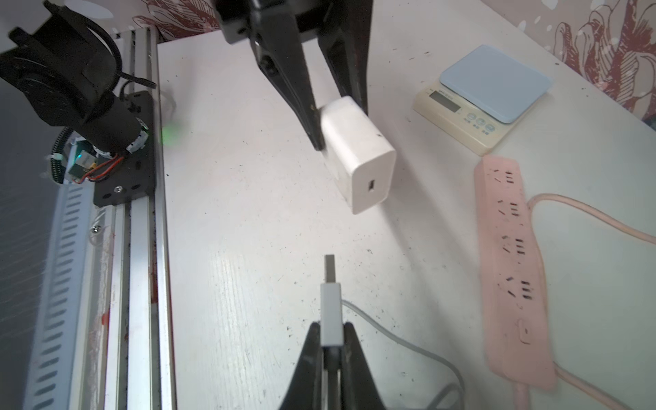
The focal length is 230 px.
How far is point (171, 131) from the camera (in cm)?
36.2
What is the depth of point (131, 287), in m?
0.259
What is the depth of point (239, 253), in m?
0.274
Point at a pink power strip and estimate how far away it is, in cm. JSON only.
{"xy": [518, 347], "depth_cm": 20.4}
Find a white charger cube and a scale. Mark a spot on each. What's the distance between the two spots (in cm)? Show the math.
White charger cube: pixel (358, 152), depth ~ 13.5 cm
Scale: pixel (483, 94), depth ~ 34.1 cm
Gap across the image ~ 24.5 cm
Depth gap = 34.1 - 13.5 = 20.6 cm
Distance = sqrt(gap across the image**2 + depth gap**2) = sqrt(24.5**2 + 20.6**2) = 32.0 cm
